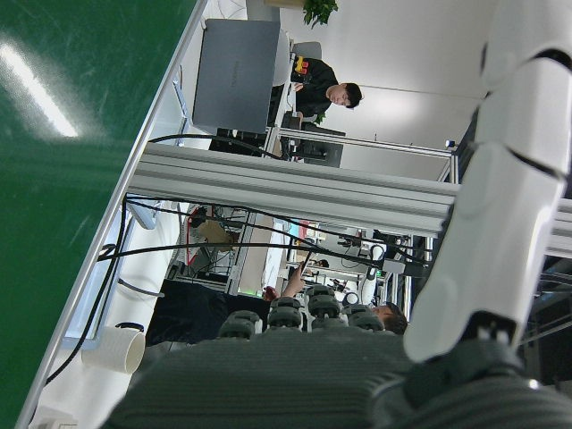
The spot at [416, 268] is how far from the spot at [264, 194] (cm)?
19.6cm
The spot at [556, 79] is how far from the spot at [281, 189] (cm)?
39.8cm
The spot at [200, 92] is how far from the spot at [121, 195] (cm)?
95.5cm
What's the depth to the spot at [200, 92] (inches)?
47.8in
